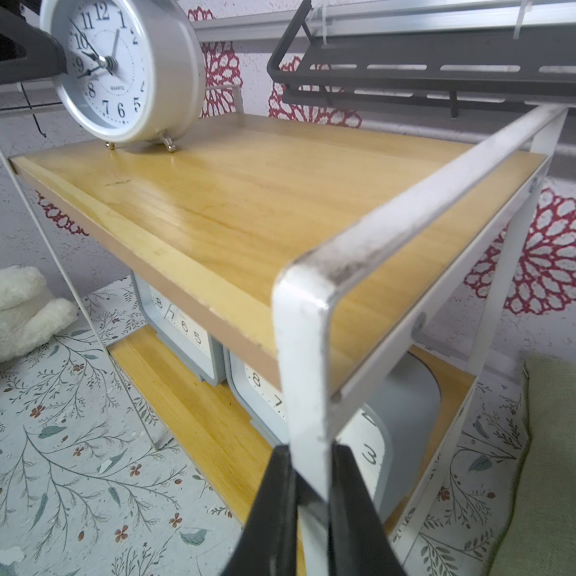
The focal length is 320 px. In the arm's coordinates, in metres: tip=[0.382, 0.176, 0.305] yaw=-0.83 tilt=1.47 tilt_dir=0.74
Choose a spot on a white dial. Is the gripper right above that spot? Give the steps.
White dial: pixel (131, 82)
Going straight down, the gripper lands at: (314, 465)
Error right in the picture ≈ -0.110 m
Error up in the picture ≈ 0.175 m
Picture right, in the arm's axes = (cos(yaw), sin(yaw)) = (cos(-0.83), sin(-0.83)) = (0.675, -0.738)
Picture up, in the arm's axes = (-sin(yaw), cos(yaw)) = (0.738, 0.675)
Move = error right × picture right + error up × picture up = -0.110 × (0.675, -0.738) + 0.175 × (0.738, 0.675) = (0.055, 0.199) m
Goal = tip + move = (0.382, 0.176) + (0.055, 0.199) = (0.437, 0.375) m
Length of the move = √(0.055² + 0.199²) = 0.206 m
Lined up (within 0.02 m)? 0.206 ≥ 0.02, so no
